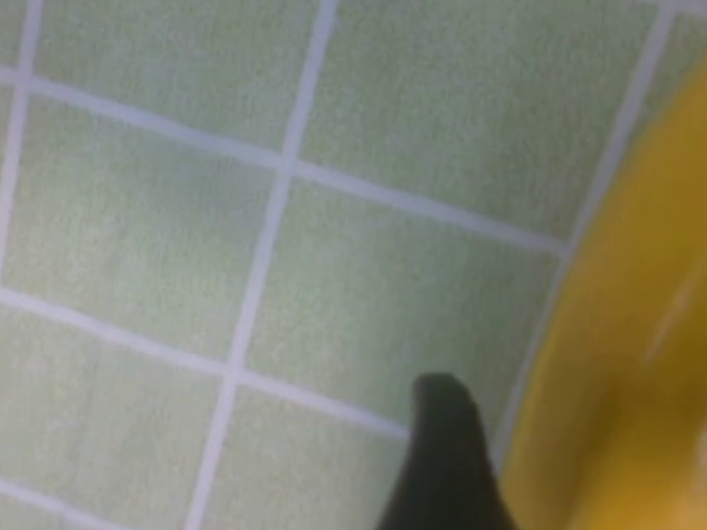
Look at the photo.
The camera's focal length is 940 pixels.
the surface at (13, 513) depth estimate (m): 0.192
range to the surface at (286, 462) (m): 0.177
depth at the surface at (372, 154) (m): 0.156
distance camera to the surface at (211, 76) (m): 0.157
line length the surface at (493, 354) to the surface at (13, 513) (m): 0.105
the surface at (658, 412)-to-surface at (493, 354) depth gap (m): 0.042
the surface at (465, 358) depth estimate (m): 0.165
